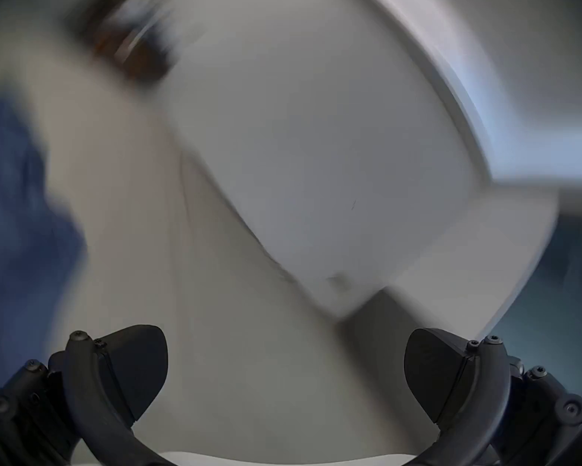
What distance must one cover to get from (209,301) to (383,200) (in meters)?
1.286

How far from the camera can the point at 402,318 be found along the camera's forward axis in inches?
42.82

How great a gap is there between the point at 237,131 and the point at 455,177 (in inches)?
67.97

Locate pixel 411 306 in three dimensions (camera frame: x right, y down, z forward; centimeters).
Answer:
(72.9, 45.1, 110.3)

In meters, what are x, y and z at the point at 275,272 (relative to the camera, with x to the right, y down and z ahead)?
(-0.088, 0.228, 1.211)

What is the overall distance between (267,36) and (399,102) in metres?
1.091

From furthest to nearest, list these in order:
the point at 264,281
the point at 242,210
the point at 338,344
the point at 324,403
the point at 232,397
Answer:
the point at 242,210 > the point at 338,344 > the point at 264,281 > the point at 324,403 > the point at 232,397

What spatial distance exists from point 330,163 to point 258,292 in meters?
0.929

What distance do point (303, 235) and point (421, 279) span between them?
0.891 metres

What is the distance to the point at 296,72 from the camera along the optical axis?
1.163 metres

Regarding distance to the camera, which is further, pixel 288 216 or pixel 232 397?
pixel 288 216

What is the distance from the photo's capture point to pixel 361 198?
136.8cm

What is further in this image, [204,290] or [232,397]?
[204,290]

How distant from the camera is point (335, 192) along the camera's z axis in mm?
1350

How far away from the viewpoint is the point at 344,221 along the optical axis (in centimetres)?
139.1

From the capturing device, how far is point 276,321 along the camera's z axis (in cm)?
75.9

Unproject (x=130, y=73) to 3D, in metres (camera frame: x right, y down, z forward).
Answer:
(-0.960, -0.935, 0.765)

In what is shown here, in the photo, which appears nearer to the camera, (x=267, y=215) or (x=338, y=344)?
(x=338, y=344)

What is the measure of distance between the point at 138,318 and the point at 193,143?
1252mm

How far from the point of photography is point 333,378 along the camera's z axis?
0.720m

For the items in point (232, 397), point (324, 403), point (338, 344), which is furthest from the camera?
point (338, 344)

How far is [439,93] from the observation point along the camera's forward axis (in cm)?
120.3

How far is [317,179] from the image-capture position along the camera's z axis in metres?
1.327
